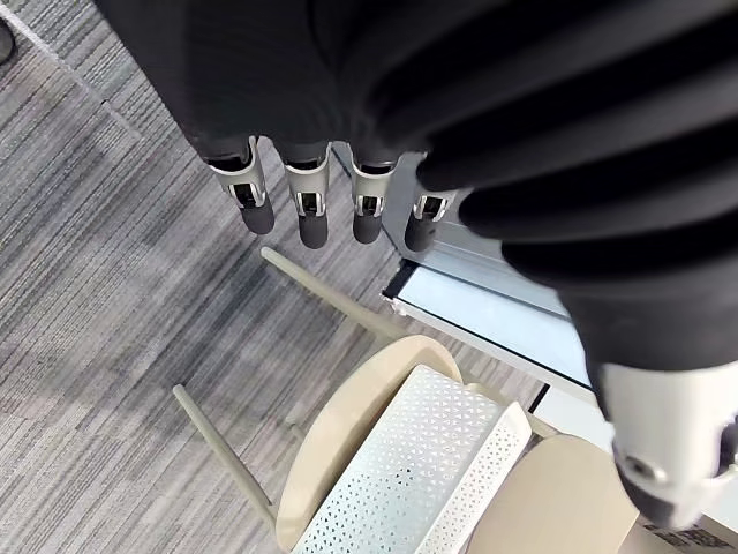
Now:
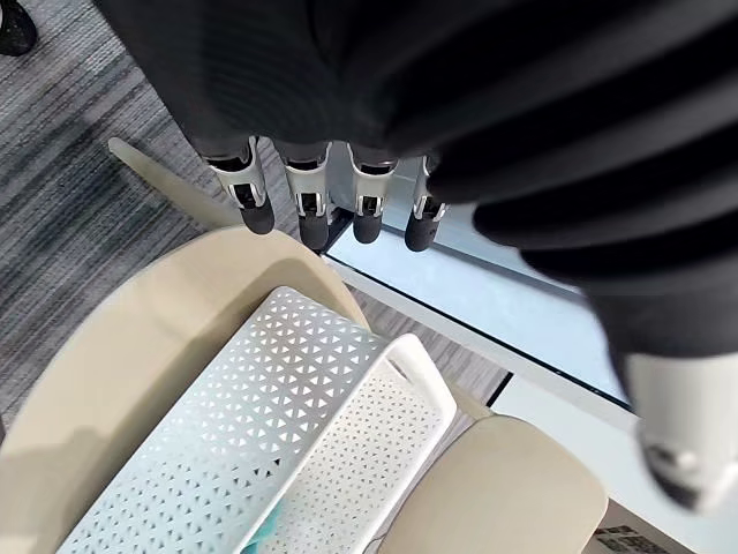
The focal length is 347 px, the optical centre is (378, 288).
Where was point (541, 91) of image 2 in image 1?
on the gripper
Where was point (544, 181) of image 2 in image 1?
on the gripper
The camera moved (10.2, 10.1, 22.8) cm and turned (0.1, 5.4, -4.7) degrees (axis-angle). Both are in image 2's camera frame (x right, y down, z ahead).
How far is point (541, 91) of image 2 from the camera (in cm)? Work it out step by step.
Match in image 1: it moves with the camera, so can't triangulate
Estimated depth ≈ 4.2 cm
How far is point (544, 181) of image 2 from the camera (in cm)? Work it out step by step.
Match in image 1: it moves with the camera, so can't triangulate
Estimated depth ≈ 5.1 cm
